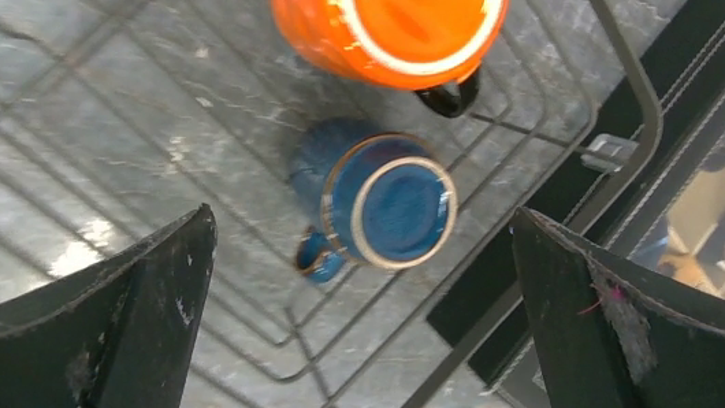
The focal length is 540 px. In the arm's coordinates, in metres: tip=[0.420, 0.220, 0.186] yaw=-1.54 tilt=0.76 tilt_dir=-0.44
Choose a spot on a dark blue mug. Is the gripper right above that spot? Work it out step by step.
Dark blue mug: at (376, 196)
Where the gripper would land: (245, 129)
Gap right in the image ~ 0.035 m
Gap up in the image ~ -0.016 m
Image right, in the arm's axes = (cos(yaw), sin(yaw)) = (cos(-1.54), sin(-1.54)) = (0.031, -1.000)
Image up, in the arm's axes = (-sin(yaw), cos(yaw)) = (1.000, 0.031)
Move = gap right * image right + gap up * image up = 0.035 * (0.031, -1.000) + (-0.016) * (1.000, 0.031) = (-0.015, -0.035) m
Target = tip + move = (0.420, 0.220) + (-0.015, -0.035) = (0.405, 0.185) m
Distance to move = sqrt((-0.015)**2 + (-0.035)**2) = 0.038 m
Lined up (within 0.02 m)? 0.038 >= 0.02, so no
